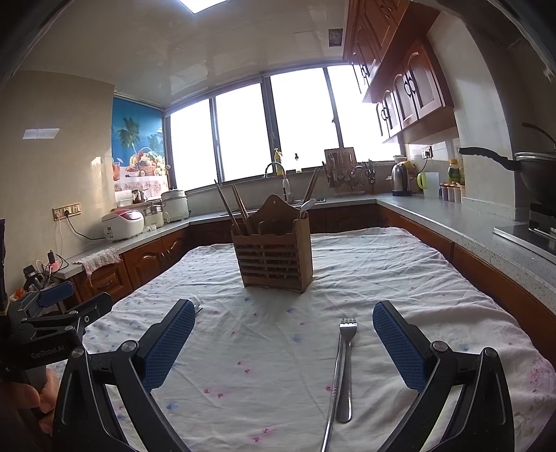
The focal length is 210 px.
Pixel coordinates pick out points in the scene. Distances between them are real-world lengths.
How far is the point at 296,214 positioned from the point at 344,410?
1.101 feet

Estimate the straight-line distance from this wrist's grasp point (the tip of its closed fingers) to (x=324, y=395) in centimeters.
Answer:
12.5

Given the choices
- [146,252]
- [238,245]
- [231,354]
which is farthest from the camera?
[146,252]

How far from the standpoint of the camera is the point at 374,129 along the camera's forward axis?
168.7 centimetres

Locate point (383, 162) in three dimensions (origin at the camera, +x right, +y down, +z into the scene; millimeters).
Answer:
(886, -657, 1631)

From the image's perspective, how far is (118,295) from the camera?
2.740 ft

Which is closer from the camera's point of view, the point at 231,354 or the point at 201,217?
the point at 231,354

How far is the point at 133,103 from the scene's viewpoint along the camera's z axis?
145.5 centimetres

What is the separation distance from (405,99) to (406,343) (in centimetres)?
140.5

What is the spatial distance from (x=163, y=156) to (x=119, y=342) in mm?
2333

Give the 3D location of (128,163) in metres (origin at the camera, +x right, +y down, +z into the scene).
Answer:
(-1.426, -0.694, 1.519)

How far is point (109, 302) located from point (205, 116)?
7.733 feet

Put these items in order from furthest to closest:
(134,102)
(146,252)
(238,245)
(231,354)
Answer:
(134,102) > (146,252) > (238,245) > (231,354)

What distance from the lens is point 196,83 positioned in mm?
1641

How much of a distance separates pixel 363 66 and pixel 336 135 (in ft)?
2.396

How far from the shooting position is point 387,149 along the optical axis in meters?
1.713

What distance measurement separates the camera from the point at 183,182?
2.113m

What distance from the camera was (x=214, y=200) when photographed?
2.014 m

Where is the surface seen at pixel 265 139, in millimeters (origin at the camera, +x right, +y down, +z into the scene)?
(-159, -938, 1885)

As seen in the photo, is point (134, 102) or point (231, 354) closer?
point (231, 354)

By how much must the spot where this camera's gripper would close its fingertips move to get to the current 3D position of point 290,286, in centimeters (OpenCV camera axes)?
(1.5, 5.3, 25.8)

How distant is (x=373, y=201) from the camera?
1.230 metres

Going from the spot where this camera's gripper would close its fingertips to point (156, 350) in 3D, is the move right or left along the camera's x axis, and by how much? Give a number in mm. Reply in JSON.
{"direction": "left", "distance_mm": 50}

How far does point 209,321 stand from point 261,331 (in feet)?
0.310

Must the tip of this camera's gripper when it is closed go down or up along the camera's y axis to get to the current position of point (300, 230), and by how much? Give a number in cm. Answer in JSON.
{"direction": "up", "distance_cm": 4.9}

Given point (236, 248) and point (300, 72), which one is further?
point (300, 72)

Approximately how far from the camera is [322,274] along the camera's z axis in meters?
0.433
